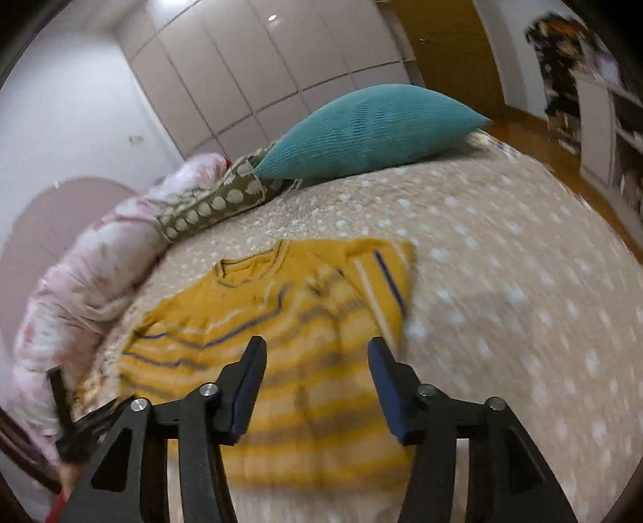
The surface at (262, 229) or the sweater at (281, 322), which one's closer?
the sweater at (281, 322)

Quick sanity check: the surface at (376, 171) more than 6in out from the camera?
yes

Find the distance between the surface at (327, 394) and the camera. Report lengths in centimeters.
14.8cm

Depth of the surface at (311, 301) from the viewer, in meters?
0.211m

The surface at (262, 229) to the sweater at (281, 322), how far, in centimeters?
27.7cm

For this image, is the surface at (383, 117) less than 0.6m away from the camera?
yes

